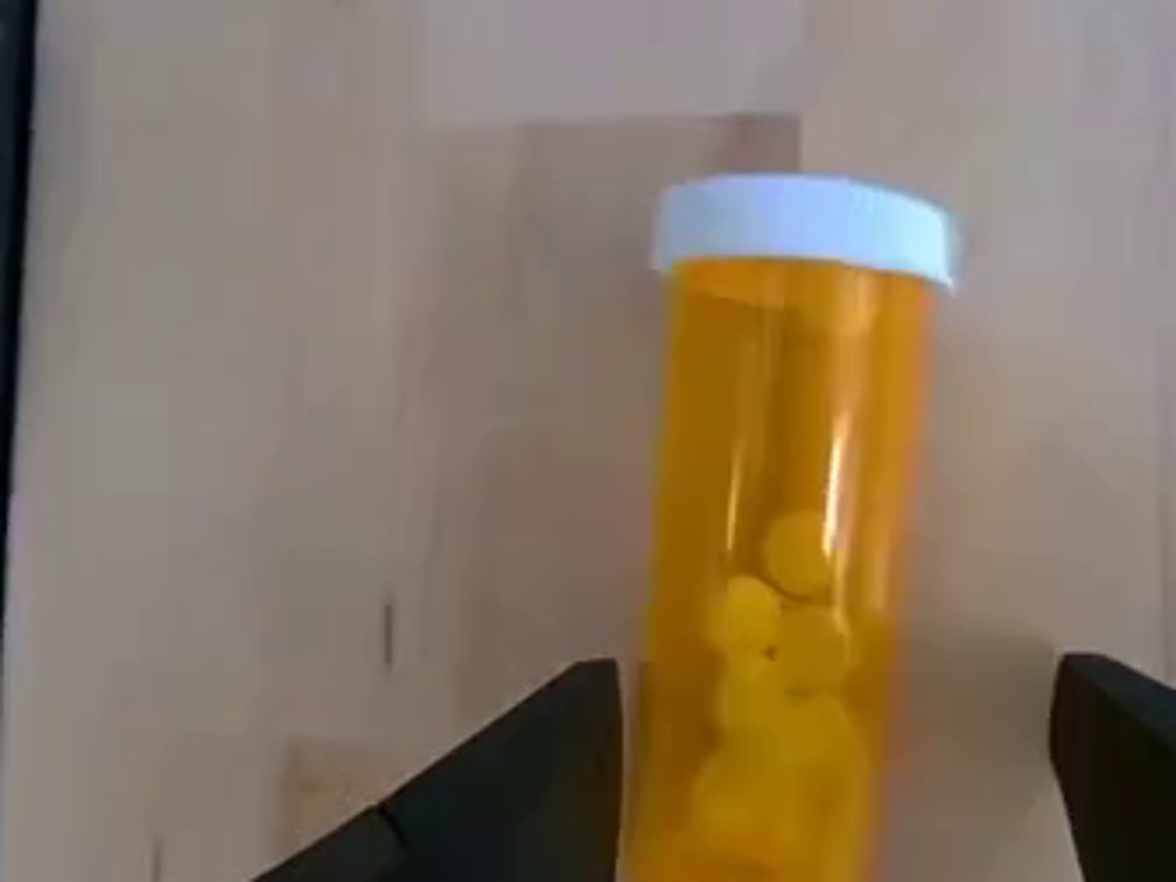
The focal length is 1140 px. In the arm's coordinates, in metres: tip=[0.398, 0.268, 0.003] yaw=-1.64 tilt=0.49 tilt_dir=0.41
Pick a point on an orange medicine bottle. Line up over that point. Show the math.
Orange medicine bottle: at (778, 544)
Spot straight below the gripper: (862, 700)
Gap right in the image ~ -0.006 m
Gap up in the image ~ 0.015 m
Image right, in the arm's axes = (cos(yaw), sin(yaw)) = (cos(-1.64), sin(-1.64)) = (-0.069, -0.998)
Image up, in the arm's axes = (-sin(yaw), cos(yaw)) = (0.998, -0.069)
Move = gap right * image right + gap up * image up = -0.006 * (-0.069, -0.998) + 0.015 * (0.998, -0.069) = (0.015, 0.005) m
Target = tip + move = (0.398, 0.268) + (0.015, 0.005) = (0.413, 0.273) m
Length of the move = sqrt(0.015**2 + 0.005**2) = 0.016 m
Already lined up (within 0.02 m)? 0.016 < 0.02, so yes
